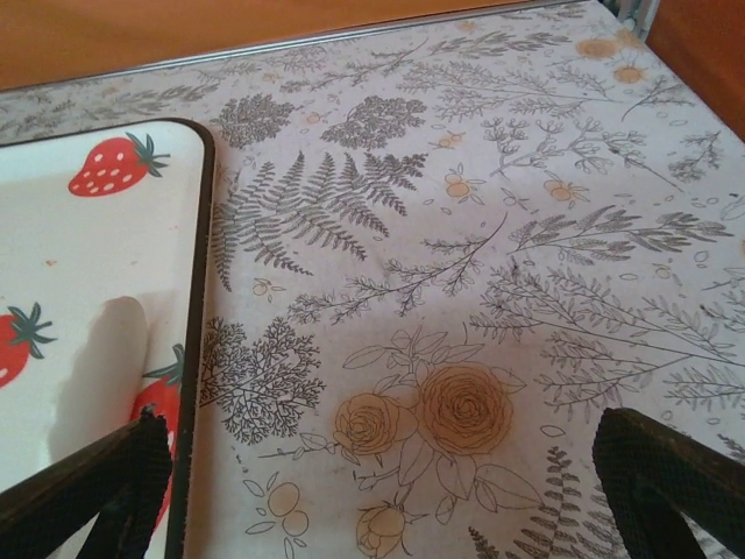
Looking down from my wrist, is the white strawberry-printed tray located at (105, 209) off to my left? Yes
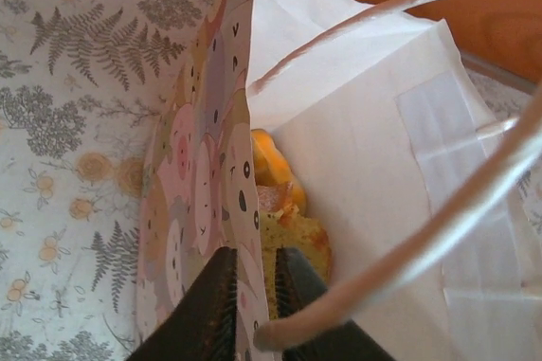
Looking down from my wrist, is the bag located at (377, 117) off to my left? No
